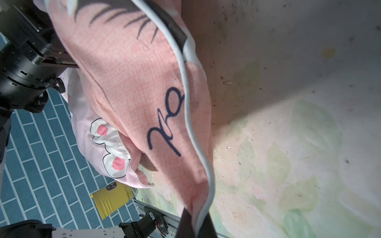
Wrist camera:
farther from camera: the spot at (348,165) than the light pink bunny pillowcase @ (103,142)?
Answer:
No
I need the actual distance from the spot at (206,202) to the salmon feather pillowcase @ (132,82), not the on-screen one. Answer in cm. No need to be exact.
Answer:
8 centimeters
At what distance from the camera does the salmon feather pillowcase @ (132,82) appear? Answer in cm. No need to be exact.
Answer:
8 centimeters
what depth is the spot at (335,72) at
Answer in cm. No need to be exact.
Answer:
10 centimeters
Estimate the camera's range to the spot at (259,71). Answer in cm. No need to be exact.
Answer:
13 centimeters
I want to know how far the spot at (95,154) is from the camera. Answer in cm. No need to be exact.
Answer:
34 centimeters
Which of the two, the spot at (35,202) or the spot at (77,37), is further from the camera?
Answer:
The spot at (35,202)
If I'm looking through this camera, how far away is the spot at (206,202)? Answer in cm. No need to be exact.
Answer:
7 centimeters
